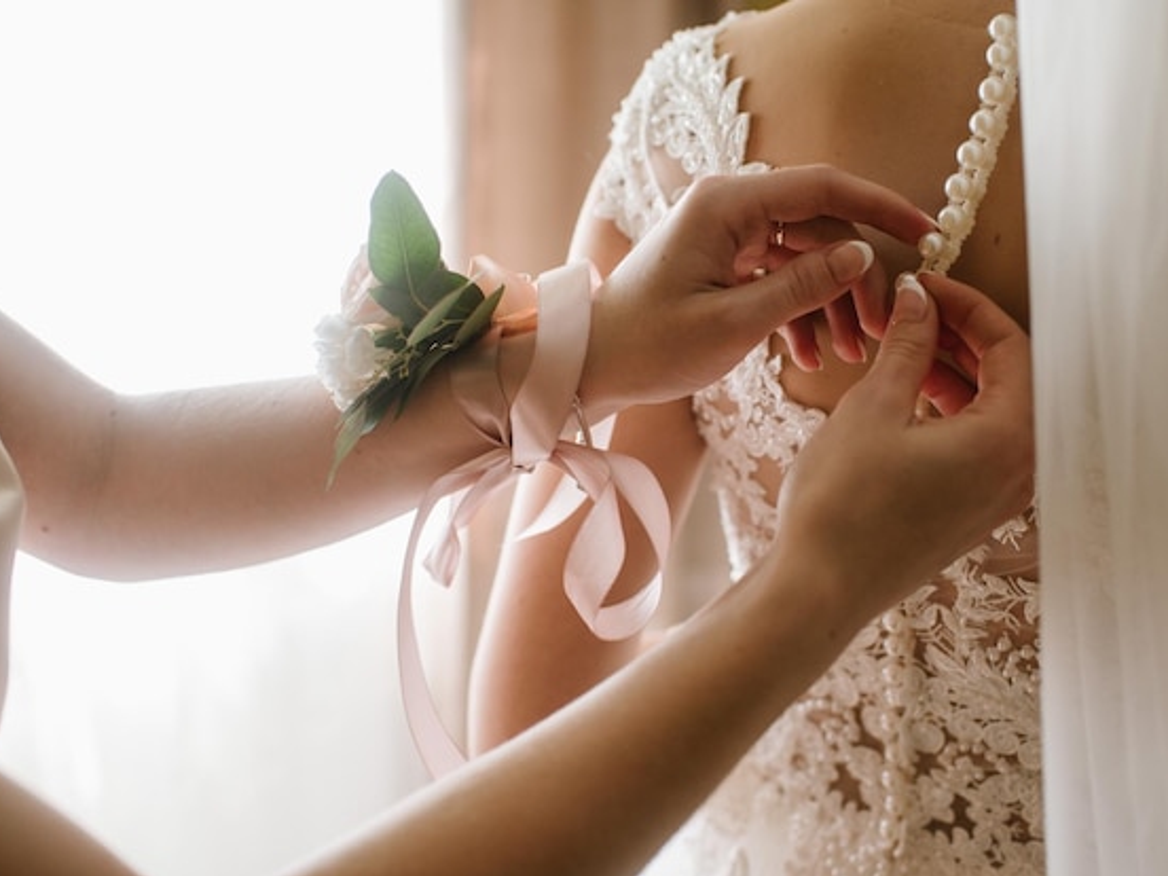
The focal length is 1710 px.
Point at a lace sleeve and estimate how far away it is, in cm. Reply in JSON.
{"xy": [671, 132], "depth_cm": 91.3}
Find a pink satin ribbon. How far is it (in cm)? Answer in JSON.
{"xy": [523, 453], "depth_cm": 81.4}
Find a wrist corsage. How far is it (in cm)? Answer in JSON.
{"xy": [517, 428], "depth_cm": 80.7}
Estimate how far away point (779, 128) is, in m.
0.867
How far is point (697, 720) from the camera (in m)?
0.675
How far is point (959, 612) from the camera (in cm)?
85.4
